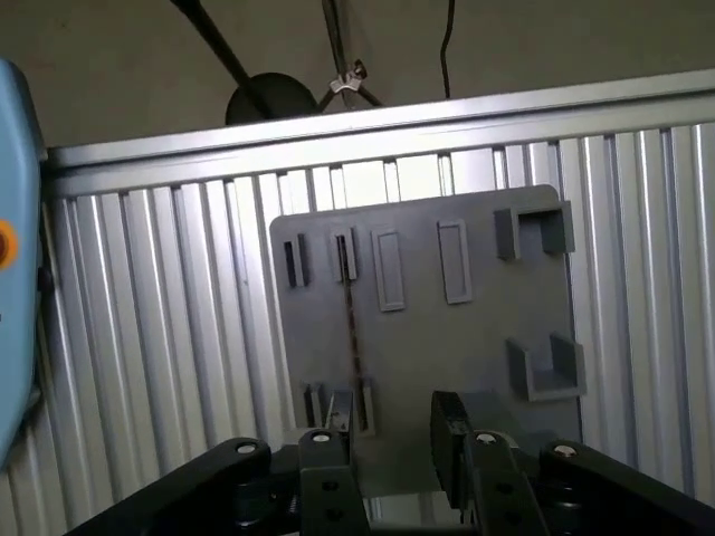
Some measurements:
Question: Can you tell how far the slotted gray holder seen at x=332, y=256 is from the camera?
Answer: It's 29.8 centimetres away.

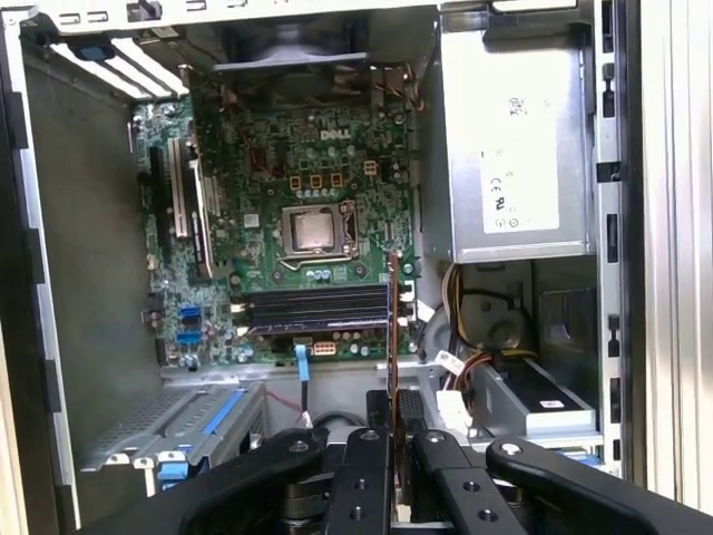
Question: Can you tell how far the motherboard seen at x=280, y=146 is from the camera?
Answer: It's 39.0 centimetres away.

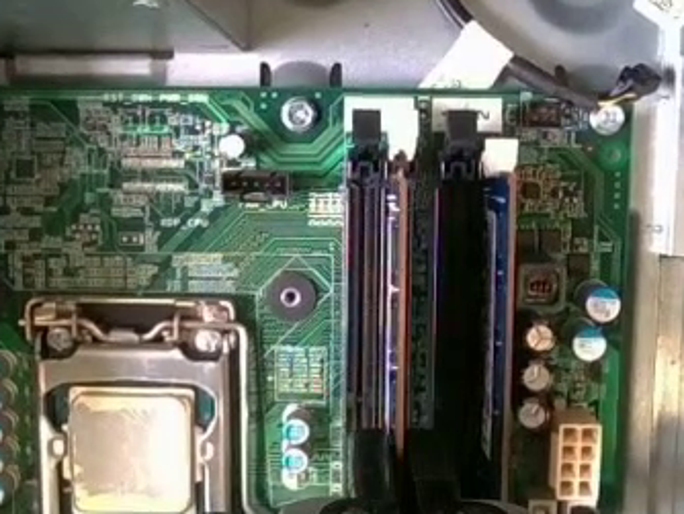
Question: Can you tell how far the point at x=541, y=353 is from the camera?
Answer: It's 18.9 centimetres away.

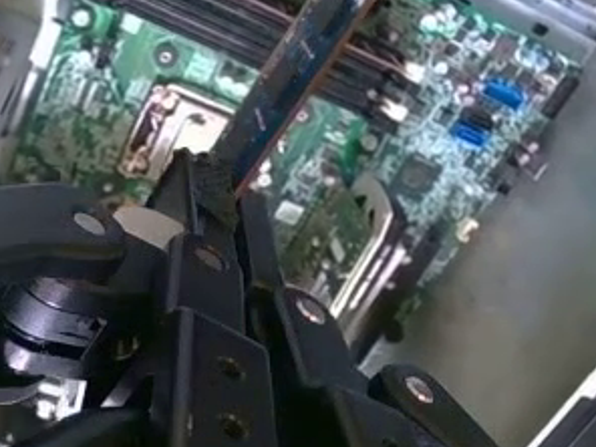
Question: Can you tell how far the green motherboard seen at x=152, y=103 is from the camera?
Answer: It's 38.5 centimetres away.

